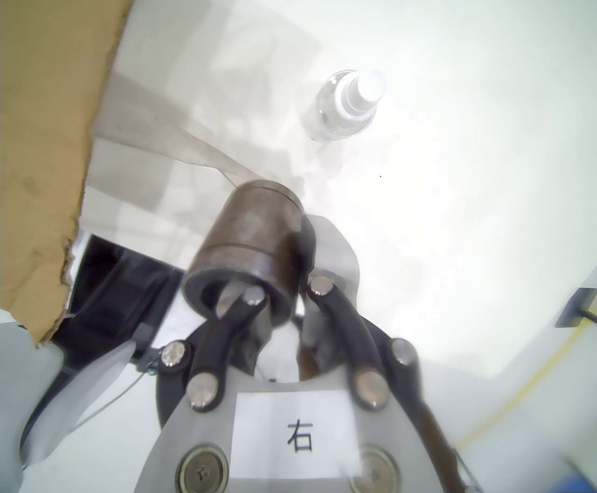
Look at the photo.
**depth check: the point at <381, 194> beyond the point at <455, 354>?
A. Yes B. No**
B. No

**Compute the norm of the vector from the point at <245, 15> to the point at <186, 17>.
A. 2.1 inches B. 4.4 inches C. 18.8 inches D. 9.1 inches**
A. 2.1 inches

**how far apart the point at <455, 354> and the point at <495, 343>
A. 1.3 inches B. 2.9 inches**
B. 2.9 inches

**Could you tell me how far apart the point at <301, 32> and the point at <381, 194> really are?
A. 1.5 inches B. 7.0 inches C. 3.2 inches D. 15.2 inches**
B. 7.0 inches

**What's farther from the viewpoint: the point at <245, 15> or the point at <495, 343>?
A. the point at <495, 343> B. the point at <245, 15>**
A. the point at <495, 343>

